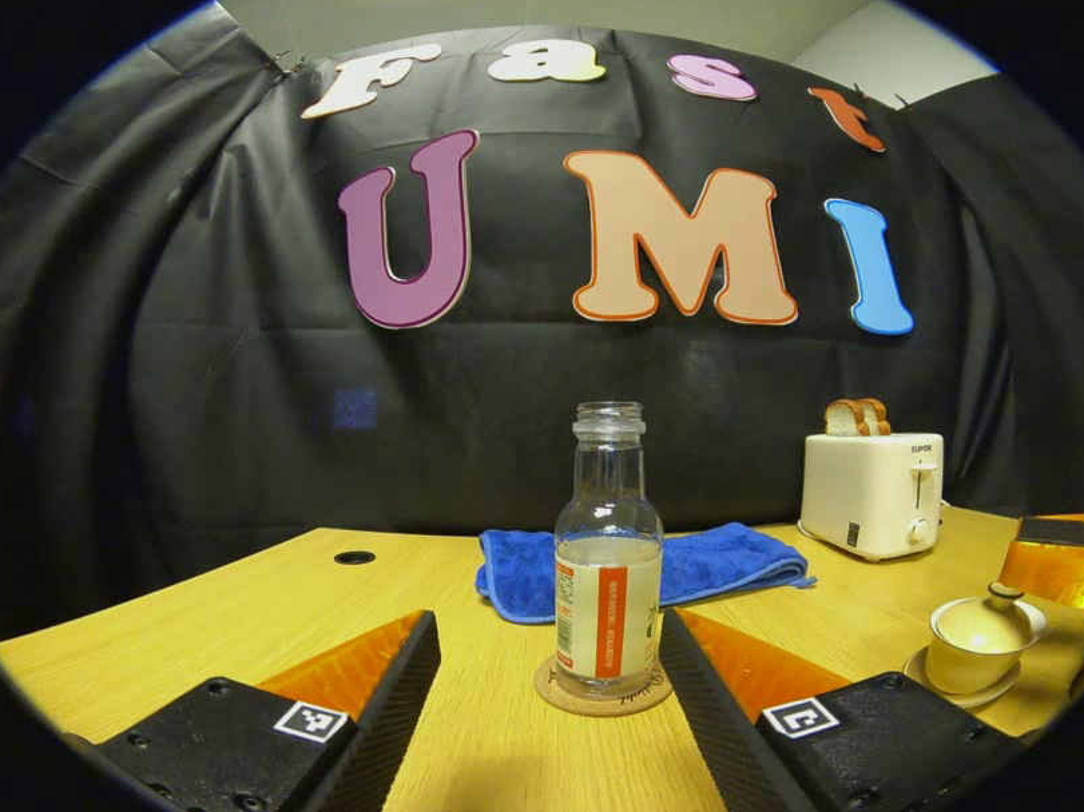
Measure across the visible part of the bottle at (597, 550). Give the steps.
True size ≈ 5.3 cm
Opposite edges: (555, 550), (662, 550)
Size in pixels = 662 - 555 = 107 px
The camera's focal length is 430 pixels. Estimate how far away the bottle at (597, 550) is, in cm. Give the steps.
Depth = focal length · true size / size in pixels = 430 · 5.3 / 107 = 21.3 cm
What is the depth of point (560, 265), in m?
0.524
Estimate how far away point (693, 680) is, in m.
0.103
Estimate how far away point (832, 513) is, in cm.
43.8
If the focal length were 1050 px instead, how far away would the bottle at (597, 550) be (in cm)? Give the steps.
Depth = focal length · true size / size in pixels = 1050 · 5.3 / 107 = 52.0 cm
